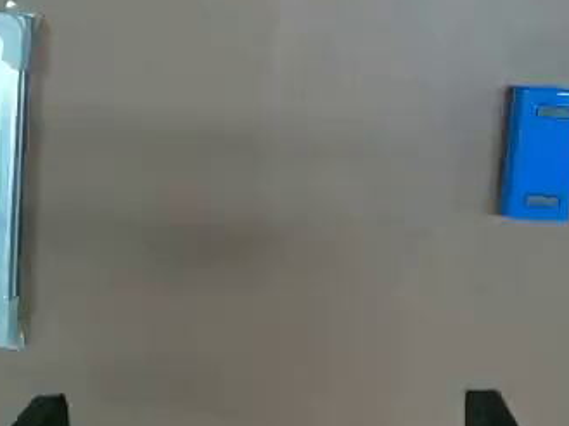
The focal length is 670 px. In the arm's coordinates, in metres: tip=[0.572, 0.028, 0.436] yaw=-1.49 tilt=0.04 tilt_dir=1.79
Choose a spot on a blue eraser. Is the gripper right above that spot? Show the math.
Blue eraser: pixel (543, 113)
Going straight down, the gripper lands at: (323, 163)
Gap right in the image ≈ 0.177 m
Gap up in the image ≈ 0.045 m
Image right, in the arm's axes = (cos(yaw), sin(yaw)) = (cos(-1.49), sin(-1.49)) = (0.081, -0.997)
Image up, in the arm's axes = (-sin(yaw), cos(yaw)) = (0.997, 0.081)
Move = gap right × image right + gap up × image up = 0.177 × (0.081, -0.997) + 0.045 × (0.997, 0.081) = (0.059, -0.173) m
Goal = tip + move = (0.572, 0.028) + (0.059, -0.173) = (0.631, -0.145) m
Distance to move = √(0.059² + (-0.173)²) = 0.183 m
Lined up (within 0.02 m)? 0.183 ≥ 0.02, so no
